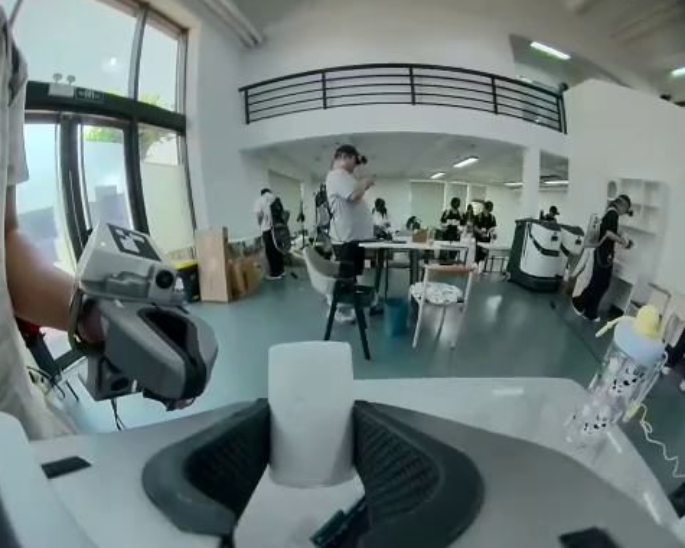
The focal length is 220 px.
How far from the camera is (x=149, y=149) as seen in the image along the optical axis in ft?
6.52

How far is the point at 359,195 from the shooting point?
1.83 m

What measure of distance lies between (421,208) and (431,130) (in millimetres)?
2013

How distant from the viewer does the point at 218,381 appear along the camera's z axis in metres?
1.19

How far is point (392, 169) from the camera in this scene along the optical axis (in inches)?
184.79

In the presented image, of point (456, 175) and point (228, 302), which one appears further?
point (456, 175)

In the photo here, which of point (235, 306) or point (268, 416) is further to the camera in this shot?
point (235, 306)

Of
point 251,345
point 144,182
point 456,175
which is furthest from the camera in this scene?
point 456,175

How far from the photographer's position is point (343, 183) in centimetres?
181.8

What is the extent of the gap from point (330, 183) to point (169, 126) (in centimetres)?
253.9

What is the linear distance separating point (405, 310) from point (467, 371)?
0.69 metres

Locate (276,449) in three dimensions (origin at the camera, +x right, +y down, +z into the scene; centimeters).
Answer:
(-3.0, 8.5, 8.3)

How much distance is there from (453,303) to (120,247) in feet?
5.88

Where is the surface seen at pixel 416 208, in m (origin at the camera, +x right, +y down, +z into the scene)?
(1.695, -1.506, 4.920)

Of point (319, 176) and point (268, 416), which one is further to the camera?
point (319, 176)

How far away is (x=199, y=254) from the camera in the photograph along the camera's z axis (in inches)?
92.20

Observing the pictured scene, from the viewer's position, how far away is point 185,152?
251.7 centimetres

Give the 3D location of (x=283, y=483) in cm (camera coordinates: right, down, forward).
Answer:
(-2.6, 10.3, 7.6)

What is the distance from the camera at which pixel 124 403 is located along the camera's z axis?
2.678 feet

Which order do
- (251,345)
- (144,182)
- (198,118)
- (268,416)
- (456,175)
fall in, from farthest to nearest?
(456,175) > (198,118) > (144,182) > (251,345) > (268,416)

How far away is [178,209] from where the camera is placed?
8.299ft

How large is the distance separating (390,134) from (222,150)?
8.774ft

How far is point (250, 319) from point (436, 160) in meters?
4.57
